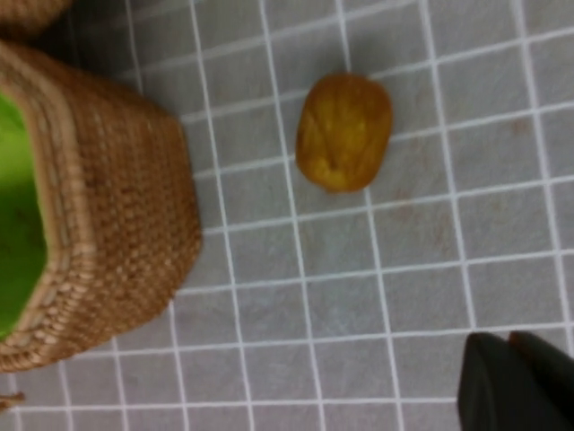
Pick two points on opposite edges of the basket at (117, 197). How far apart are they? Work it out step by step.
True size ≈ 15.5 cm
Opposite edges: (100, 79), (100, 343)
Apparent size = 343 - 79 = 264 px
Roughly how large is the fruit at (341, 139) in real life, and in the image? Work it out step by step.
True size ≈ 6.5 cm
Opposite edges: (329, 190), (357, 76)
Apparent size = √((357 - 329)² + (190 - 76)²) = 117 px
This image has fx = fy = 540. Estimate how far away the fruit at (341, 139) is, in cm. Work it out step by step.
Depth = focal length × true size / apparent size = 540 × 6.5 / 117 = 30.0 cm
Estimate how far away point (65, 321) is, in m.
0.260
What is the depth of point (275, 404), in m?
0.362
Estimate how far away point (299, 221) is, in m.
0.351
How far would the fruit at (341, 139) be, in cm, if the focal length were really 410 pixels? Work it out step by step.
Depth = focal length × true size / apparent size = 410 × 6.5 / 117 = 22.8 cm
